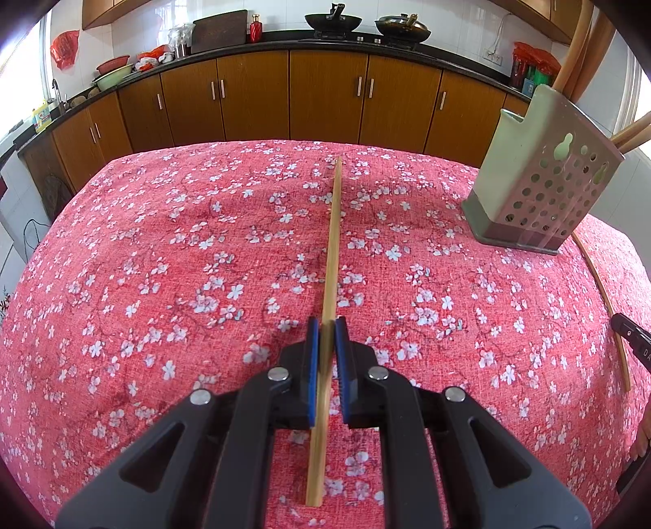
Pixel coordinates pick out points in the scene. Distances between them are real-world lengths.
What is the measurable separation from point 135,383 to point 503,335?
8.76 inches

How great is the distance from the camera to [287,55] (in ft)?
2.873

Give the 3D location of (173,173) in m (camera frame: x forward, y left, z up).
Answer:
(0.223, 0.164, 0.100)

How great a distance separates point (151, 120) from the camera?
108.0 cm

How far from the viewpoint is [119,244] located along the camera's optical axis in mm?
157

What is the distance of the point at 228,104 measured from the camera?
1.070m

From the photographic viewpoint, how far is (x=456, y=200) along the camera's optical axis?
21.7cm

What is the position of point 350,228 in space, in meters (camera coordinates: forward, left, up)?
(0.179, -0.019, 0.027)

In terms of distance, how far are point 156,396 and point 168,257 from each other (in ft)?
0.317

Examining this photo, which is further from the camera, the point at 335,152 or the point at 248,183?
the point at 335,152

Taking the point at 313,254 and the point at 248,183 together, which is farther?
the point at 248,183

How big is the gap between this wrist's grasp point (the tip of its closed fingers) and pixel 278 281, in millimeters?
40

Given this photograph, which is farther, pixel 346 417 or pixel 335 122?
pixel 335 122

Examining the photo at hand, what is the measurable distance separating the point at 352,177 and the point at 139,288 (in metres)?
0.200

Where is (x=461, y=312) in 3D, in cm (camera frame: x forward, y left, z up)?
(13.9, -8.6, -2.9)

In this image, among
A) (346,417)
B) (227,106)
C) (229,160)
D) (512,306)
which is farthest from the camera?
(227,106)

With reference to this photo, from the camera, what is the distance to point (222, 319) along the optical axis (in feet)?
0.421

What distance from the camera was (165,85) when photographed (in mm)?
918

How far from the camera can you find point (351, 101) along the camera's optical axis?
106.1cm

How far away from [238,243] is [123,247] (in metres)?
0.105

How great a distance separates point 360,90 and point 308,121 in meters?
0.321

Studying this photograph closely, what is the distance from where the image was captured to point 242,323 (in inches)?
5.03

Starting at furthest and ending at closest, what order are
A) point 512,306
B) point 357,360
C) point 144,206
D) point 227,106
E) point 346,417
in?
1. point 227,106
2. point 144,206
3. point 512,306
4. point 357,360
5. point 346,417

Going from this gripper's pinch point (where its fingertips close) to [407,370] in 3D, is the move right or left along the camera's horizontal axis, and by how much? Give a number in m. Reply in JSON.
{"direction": "right", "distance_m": 0.044}

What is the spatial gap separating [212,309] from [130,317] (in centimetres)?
6.1

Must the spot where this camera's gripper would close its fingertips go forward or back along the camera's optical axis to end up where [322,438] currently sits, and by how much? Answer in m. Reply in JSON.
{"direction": "back", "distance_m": 0.039}

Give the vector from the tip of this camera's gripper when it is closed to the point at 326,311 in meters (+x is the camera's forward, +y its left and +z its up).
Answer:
(0.000, -0.002, 0.011)
